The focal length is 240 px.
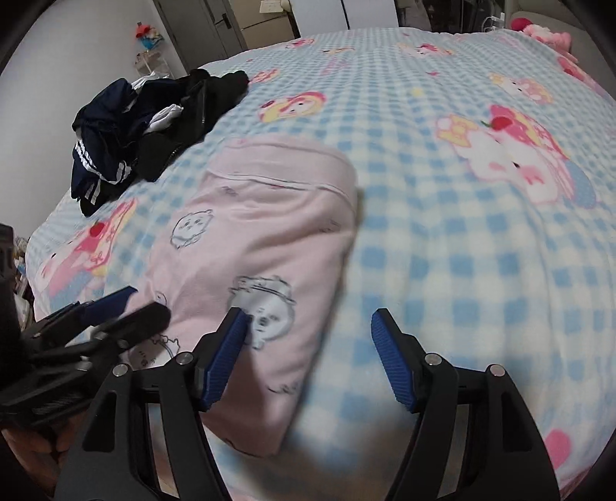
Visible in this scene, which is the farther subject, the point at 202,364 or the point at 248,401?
the point at 248,401

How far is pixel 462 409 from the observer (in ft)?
0.232

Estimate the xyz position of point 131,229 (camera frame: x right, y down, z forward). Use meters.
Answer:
(-0.192, -0.024, 0.208)

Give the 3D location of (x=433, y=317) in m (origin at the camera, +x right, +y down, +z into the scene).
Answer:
(0.060, 0.031, 0.097)

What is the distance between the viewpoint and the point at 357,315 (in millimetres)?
113

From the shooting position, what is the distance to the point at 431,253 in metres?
0.117

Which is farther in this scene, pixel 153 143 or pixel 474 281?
pixel 153 143

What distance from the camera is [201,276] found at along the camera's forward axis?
0.121 meters

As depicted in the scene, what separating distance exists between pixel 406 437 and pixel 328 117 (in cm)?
29.2

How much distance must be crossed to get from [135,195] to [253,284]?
0.270 meters

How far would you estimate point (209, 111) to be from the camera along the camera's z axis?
320 mm

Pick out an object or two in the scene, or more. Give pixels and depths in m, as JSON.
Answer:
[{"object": "pink garment", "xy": [261, 215], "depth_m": 0.134}]

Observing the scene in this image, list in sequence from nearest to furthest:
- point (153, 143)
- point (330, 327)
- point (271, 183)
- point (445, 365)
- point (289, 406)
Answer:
point (445, 365), point (289, 406), point (330, 327), point (271, 183), point (153, 143)

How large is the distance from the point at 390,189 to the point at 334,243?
0.062 metres

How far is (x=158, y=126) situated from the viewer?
287mm

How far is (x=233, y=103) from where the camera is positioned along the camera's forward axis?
0.384 meters

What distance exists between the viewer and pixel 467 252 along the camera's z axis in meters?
0.108

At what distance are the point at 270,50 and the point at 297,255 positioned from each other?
115.4 cm
